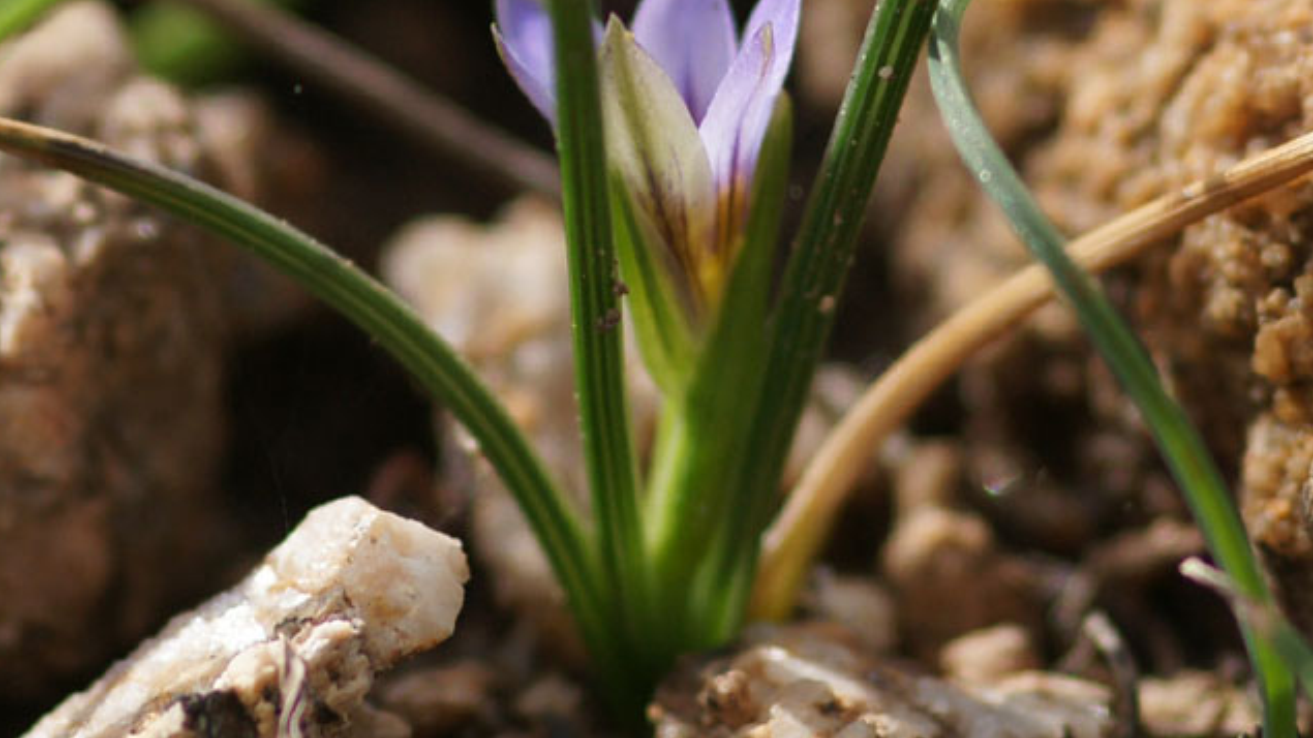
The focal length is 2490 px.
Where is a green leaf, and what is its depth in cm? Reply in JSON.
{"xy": [706, 420], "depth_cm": 9.6}
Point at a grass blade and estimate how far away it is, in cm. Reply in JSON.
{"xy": [1119, 342], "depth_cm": 8.3}
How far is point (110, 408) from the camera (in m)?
0.106
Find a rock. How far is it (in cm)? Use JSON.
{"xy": [9, 366], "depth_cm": 10.2}
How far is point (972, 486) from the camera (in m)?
0.117
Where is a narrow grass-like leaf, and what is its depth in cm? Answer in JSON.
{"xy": [224, 226], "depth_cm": 9.1}
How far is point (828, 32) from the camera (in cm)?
13.6
